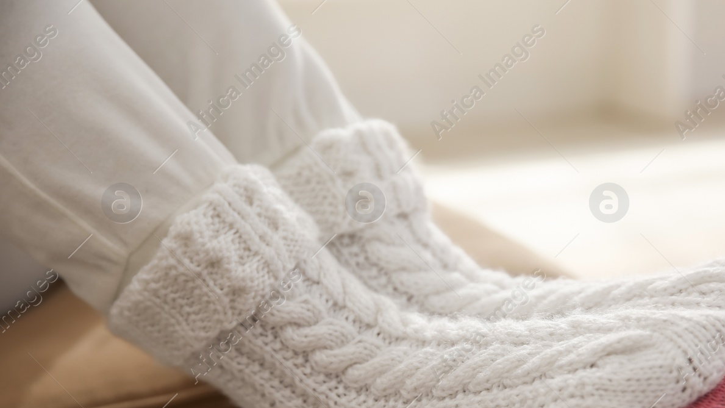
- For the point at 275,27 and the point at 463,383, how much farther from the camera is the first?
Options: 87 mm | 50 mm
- 87 mm
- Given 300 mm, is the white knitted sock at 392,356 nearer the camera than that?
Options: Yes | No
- No
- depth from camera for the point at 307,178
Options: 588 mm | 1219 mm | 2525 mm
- 588 mm
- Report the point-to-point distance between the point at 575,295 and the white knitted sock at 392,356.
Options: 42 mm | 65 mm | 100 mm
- 100 mm
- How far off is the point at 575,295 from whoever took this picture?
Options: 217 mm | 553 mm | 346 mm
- 553 mm
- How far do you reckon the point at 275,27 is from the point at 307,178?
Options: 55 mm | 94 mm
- 94 mm
